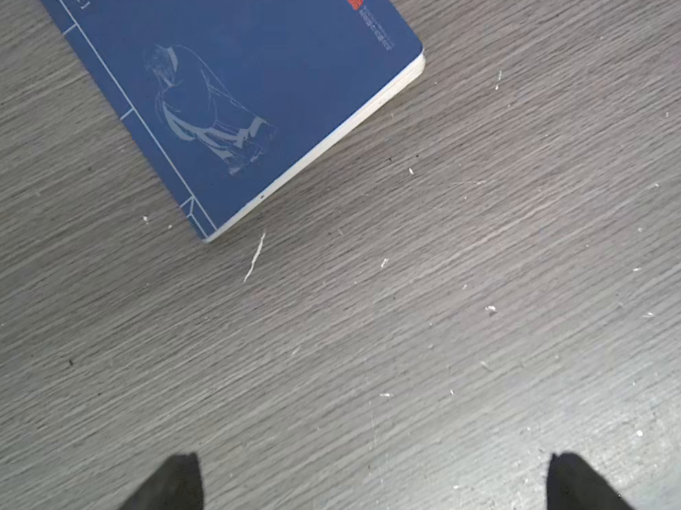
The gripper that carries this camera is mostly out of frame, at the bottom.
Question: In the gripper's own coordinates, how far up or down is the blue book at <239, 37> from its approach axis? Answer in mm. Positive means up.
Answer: 63

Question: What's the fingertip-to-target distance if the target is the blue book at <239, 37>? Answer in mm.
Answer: 186

